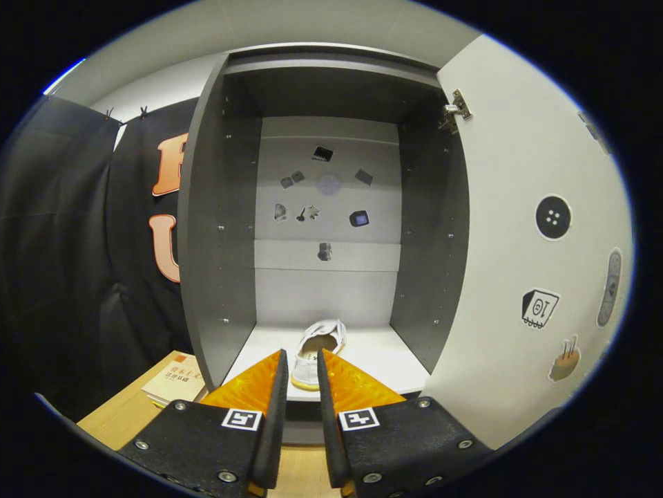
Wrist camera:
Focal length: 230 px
[request] Figure out the depth difference between the spot at (115, 213) and the closer book at (177, 380)
[reply] 235 mm, approximately.
[request] Which is farther away in this picture, the spot at (210, 284) or the spot at (277, 187)?
[reply] The spot at (277, 187) is farther.
[request] What's the z-distance of the shoe cabinet at (217, 228) from the camera?
[reply] Roughly 284 mm from the viewpoint.
[request] What is the distance between the camera and the spot at (254, 234)?
[reply] Around 485 mm.
[request] Would the spot at (306, 147) be more than 700 mm from the camera in this shot?
[reply] no
[request] Depth reading at the spot at (284, 300)?
[reply] I'd say 507 mm.
[request] Compute the depth of the spot at (332, 133) in camera coordinates.
[reply] It's roughly 500 mm from the lens.
